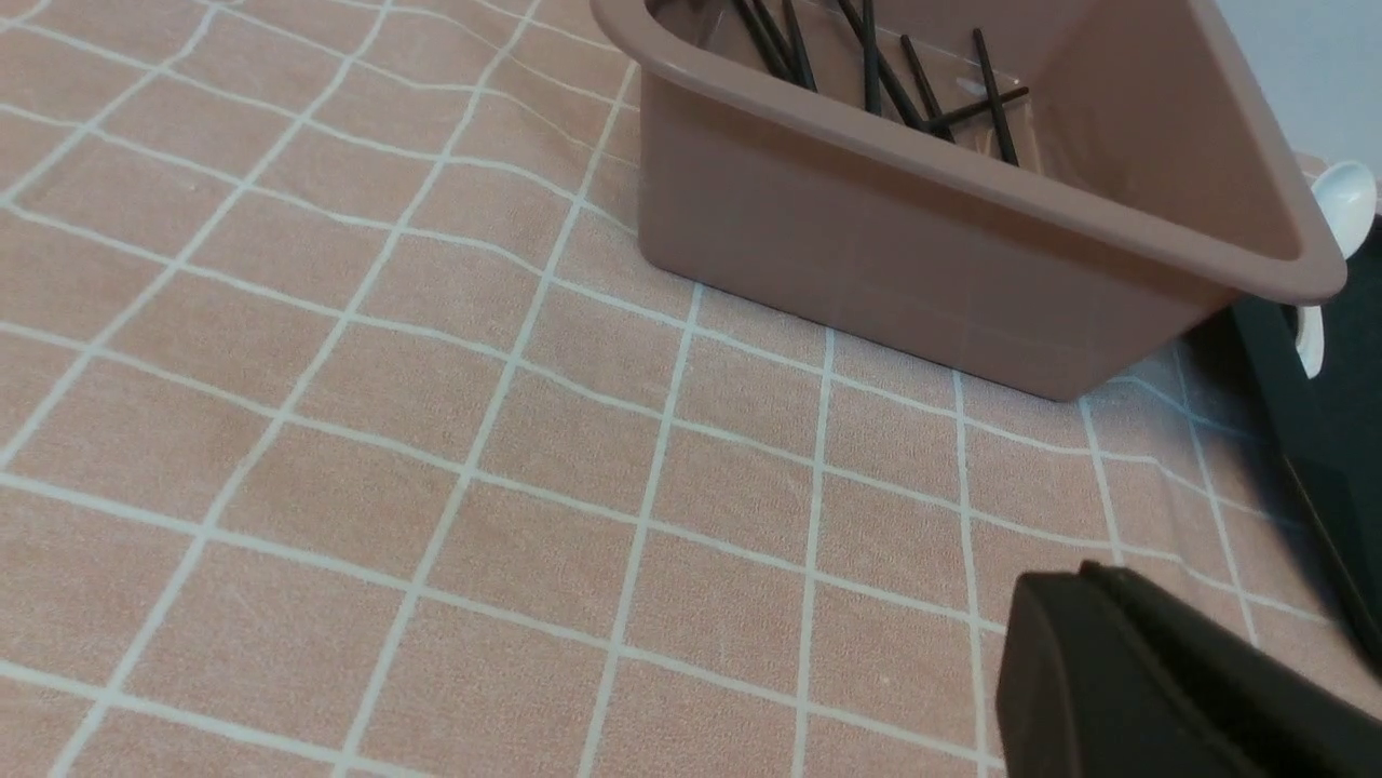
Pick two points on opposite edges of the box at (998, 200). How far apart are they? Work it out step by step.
Real span: about 20.5 cm
Endpoints: (639, 200), (1317, 200)
Apparent span = 1317 - 639 = 678 px
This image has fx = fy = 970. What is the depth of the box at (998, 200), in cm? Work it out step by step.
Depth = focal length * real span / apparent span = 970 * 20.5 / 678 = 29.3 cm
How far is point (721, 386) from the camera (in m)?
0.296
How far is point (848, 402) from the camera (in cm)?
30.7
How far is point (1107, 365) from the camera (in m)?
0.312
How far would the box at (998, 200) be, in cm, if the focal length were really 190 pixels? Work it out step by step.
Depth = focal length * real span / apparent span = 190 * 20.5 / 678 = 5.7 cm
